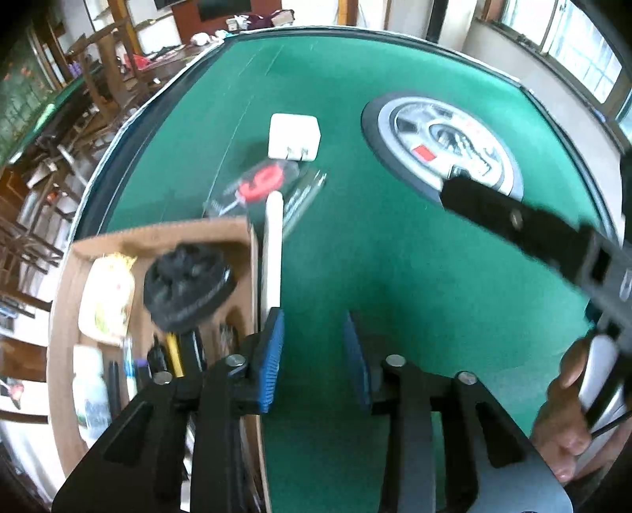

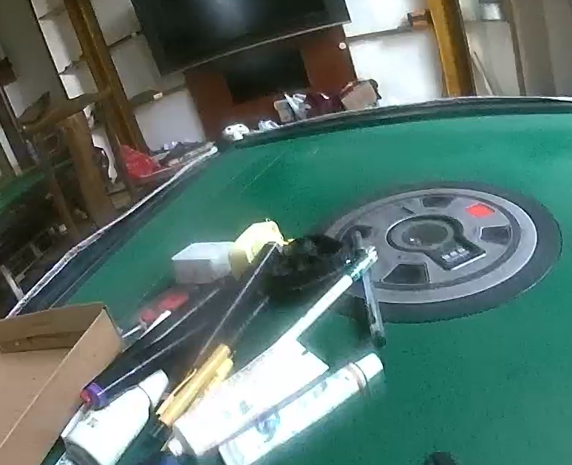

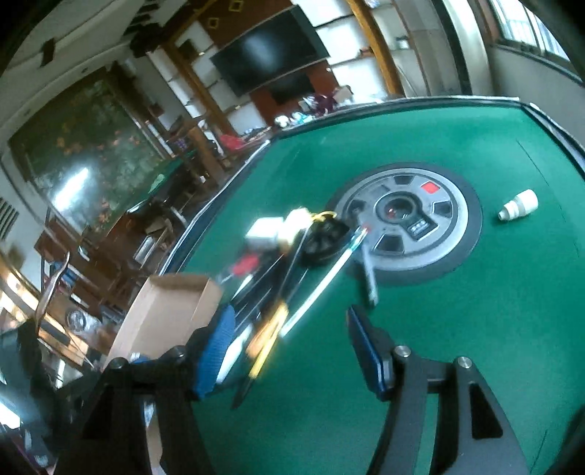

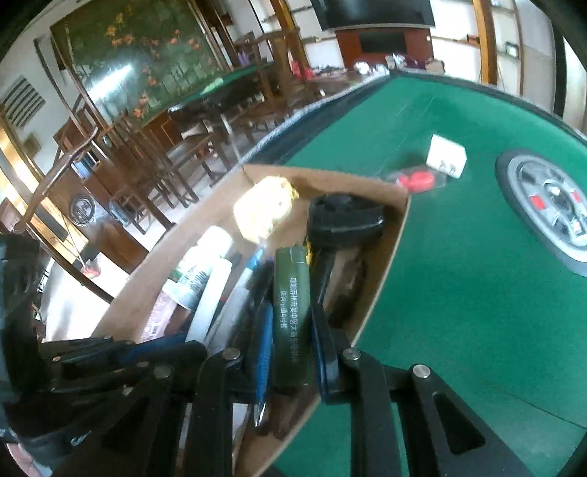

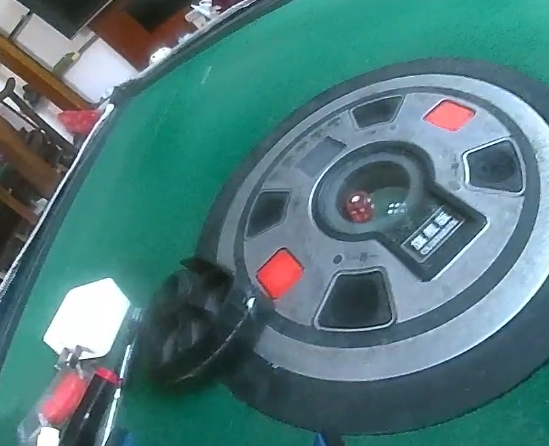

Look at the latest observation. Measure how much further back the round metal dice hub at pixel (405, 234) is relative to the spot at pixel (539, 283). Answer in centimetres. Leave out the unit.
4.8
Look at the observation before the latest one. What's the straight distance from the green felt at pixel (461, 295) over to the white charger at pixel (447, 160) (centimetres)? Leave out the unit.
14.9
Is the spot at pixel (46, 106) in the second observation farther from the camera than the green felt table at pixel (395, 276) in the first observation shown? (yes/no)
Yes
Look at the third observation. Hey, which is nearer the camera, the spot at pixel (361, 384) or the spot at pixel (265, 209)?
spot at pixel (361, 384)
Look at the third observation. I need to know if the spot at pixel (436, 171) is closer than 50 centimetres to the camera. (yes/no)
Yes
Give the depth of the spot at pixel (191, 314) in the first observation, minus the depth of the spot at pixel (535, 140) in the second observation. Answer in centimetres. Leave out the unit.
-37.5
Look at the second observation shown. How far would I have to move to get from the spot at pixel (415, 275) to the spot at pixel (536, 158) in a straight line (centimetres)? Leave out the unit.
25.8
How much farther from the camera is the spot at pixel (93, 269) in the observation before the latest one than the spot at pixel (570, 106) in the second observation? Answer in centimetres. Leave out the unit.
120.6
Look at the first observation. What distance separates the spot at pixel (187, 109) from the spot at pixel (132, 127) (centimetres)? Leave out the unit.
9.8
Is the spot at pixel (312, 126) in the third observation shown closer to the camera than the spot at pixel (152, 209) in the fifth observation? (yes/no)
No
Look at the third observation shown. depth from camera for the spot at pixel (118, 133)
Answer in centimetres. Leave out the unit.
222.5
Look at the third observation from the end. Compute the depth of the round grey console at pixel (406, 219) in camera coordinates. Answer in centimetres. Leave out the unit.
25.0
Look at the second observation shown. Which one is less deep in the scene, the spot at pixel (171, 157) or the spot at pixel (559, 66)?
spot at pixel (559, 66)
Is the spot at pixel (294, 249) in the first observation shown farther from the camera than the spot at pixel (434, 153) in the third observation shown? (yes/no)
No
